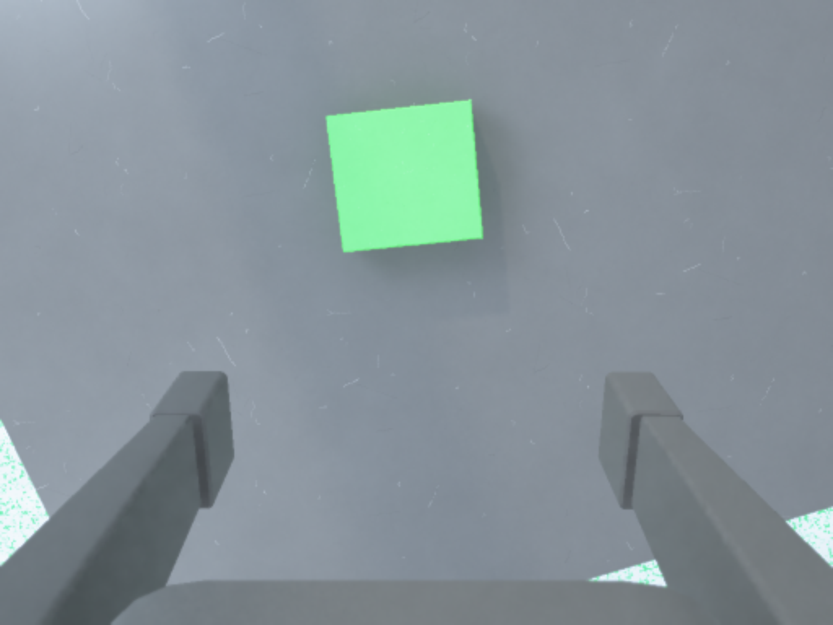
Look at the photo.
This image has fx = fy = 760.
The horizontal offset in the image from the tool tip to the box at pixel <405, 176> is 5 mm to the left.
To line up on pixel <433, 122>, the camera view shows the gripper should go up.
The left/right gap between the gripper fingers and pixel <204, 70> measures 110 mm to the left.
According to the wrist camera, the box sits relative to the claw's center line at 3 mm up.
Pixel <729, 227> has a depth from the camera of 404 mm.
